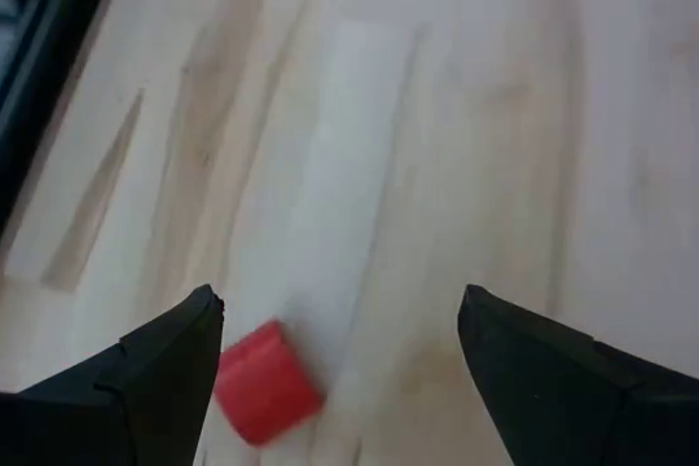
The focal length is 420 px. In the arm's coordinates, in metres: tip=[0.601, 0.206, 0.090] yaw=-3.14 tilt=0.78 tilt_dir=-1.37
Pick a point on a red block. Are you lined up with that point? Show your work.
Red block: pixel (268, 396)
Going straight down, the gripper lands at: (355, 344)
Error right in the picture ≈ -0.029 m
Error up in the picture ≈ -0.019 m
Picture right, in the arm's axes = (cos(yaw), sin(yaw)) = (cos(-3.14), sin(-3.14)) = (-1.000, -0.002)
Picture up, in the arm's axes = (-sin(yaw), cos(yaw)) = (0.002, -1.000)
Move = error right × picture right + error up × picture up = -0.029 × (-1.000, -0.002) + (-0.019) × (0.002, -1.000) = (0.029, 0.019) m
Target = tip + move = (0.601, 0.206) + (0.029, 0.019) = (0.630, 0.225) m
Length of the move = √(0.029² + 0.019²) = 0.035 m
Lined up (within 0.02 m)? 0.035 ≥ 0.02, so no
